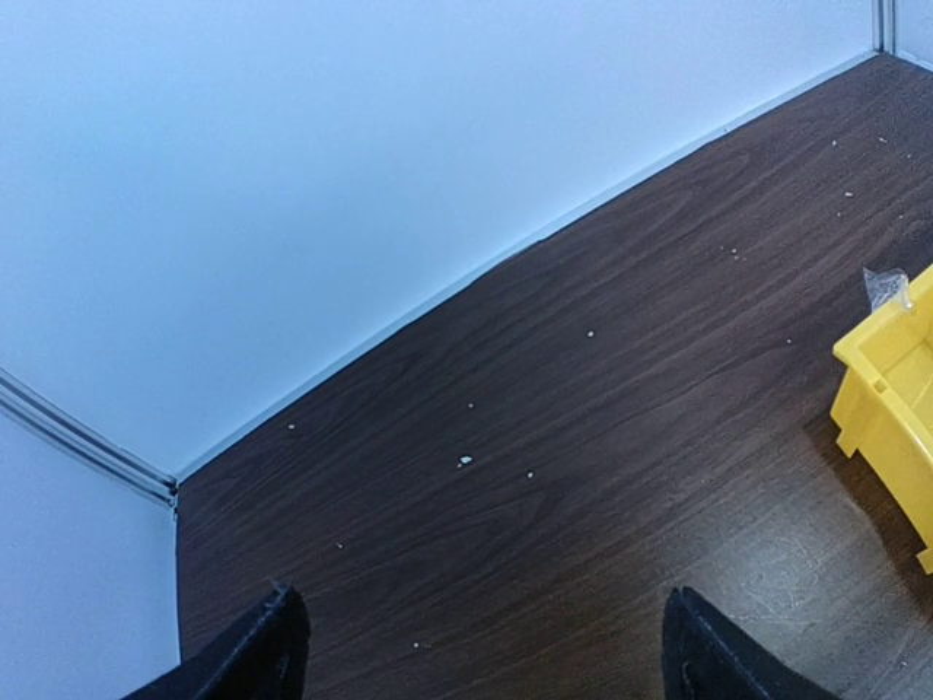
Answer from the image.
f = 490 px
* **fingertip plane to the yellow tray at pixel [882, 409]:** 9.8 centimeters
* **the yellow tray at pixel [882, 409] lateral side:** Right
